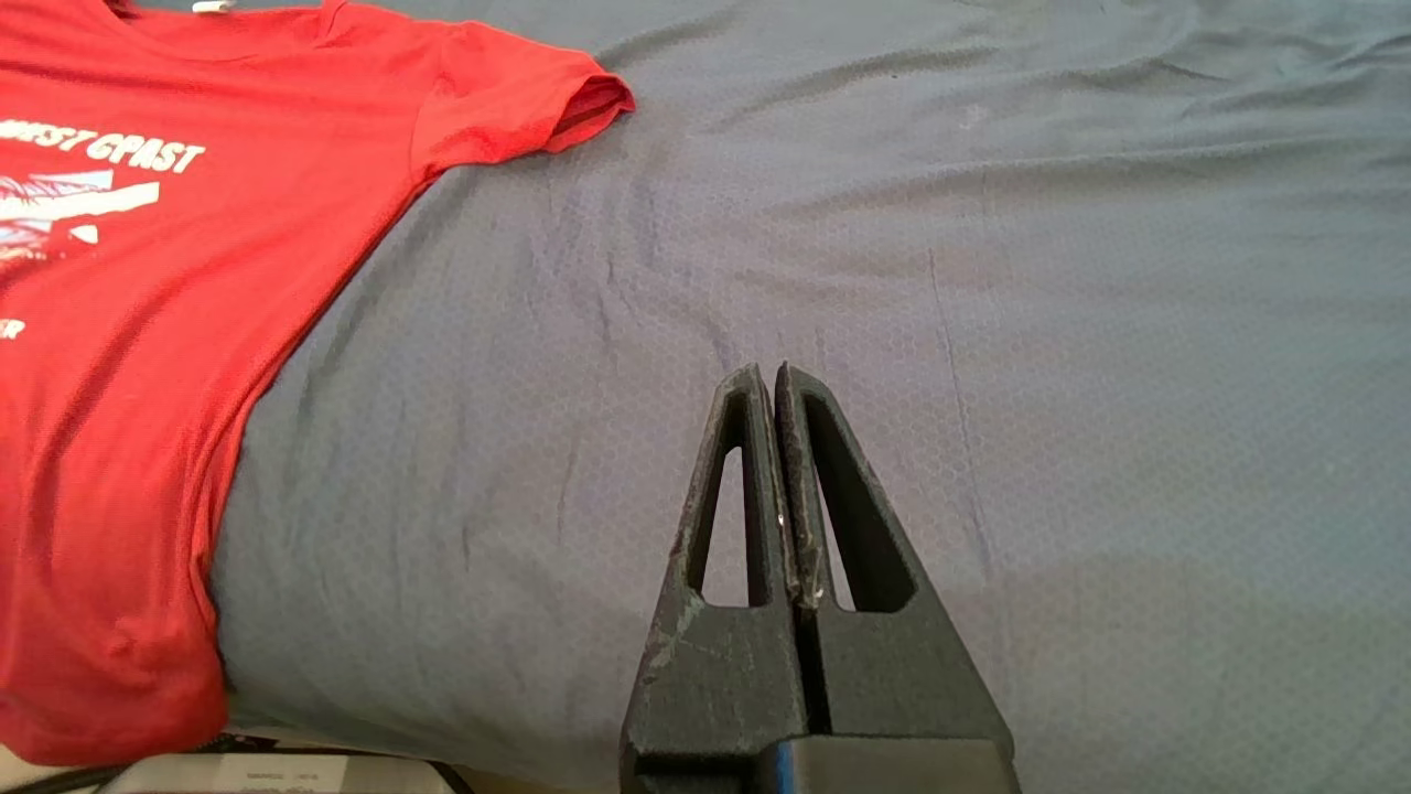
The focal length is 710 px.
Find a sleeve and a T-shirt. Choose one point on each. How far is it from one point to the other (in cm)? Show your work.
Sleeve: pixel (526, 97), depth ≈ 45.5 cm
T-shirt: pixel (227, 141), depth ≈ 46.7 cm
Difference across the image ≈ 20.4 cm
Depth difference = 46.7 - 45.5 = 1.2 cm
Distance = sqrt(difference across the image^2 + depth difference^2) = sqrt(20.4^2 + 1.2^2) = 20.4 cm
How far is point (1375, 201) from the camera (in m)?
0.41
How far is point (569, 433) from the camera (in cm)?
34.1
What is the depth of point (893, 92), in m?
0.49
